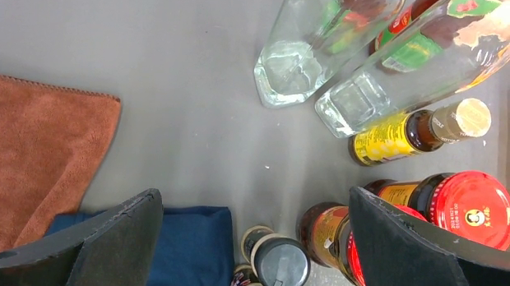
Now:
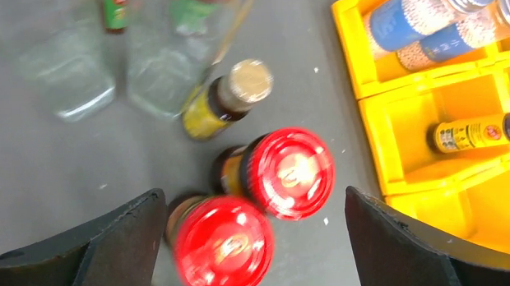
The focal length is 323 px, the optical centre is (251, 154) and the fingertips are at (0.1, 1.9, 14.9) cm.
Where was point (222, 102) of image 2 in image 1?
[431, 128]
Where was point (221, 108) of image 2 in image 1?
[420, 135]
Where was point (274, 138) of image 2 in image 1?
[467, 177]
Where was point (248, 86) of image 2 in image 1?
[469, 121]
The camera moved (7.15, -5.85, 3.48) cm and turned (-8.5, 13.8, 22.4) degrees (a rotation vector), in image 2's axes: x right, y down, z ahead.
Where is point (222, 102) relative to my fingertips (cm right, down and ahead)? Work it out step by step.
Same point in image 1: (431, 128)
Lens distortion: small
With the camera's turn undone = (431, 128) rotated by (8.5, -13.8, -22.4) degrees = (315, 35)
Shift in x = 315 − 222 = 93 px
Pixels from centre = 315 − 251 = 64 px
Depth = (focal length × move right − pixels from centre × move ahead) ÷ shift = (323 × 7.15 − 64 × 3.48) ÷ 93 = (2309.45 − 222.72) ÷ 93 = 2086.73 ÷ 93 = 22.4 cm
Right of the camera = (x − centre x) × depth ÷ focal length = (222 − 251) × 22.4 ÷ 323 = -2.0 cm
Down from the camera = (y − centre y) × depth ÷ focal length = (102 − 154) × 22.4 ÷ 323 = -3.6 cm
Offset = (right, down, depth) − fingertips = (-2.0, -3.6, 22.4) − (0.1, 1.9, 14.9) = (-2.1, -5.5, 7.5) cm
Between the fingers? no
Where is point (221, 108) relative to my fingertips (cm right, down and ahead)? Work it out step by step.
Same point in image 1: (420, 135)
Lens distortion: small
With the camera's turn undone = (420, 135) rotated by (8.5, -13.8, -22.4) degrees = (308, 45)
Shift in x = 308 − 221 = 87 px
Pixels from centre = 308 − 251 = 57 px
Depth = (focal length × move right − pixels from centre × move ahead) ÷ shift = (323 × 7.15 − 57 × 3.48) ÷ 87 = (2309.45 − 198.36) ÷ 87 = 2111.09 ÷ 87 = 24.3 cm
Right of the camera = (x − centre x) × depth ÷ focal length = (221 − 251) × 24.3 ÷ 323 = -2.3 cm
Down from the camera = (y − centre y) × depth ÷ focal length = (108 − 154) × 24.3 ÷ 323 = -3.5 cm
Offset = (right, down, depth) − fingertips = (-2.3, -3.5, 24.3) − (0.1, 1.9, 14.9) = (-2.4, -5.4, 9.4) cm
Between the fingers? no
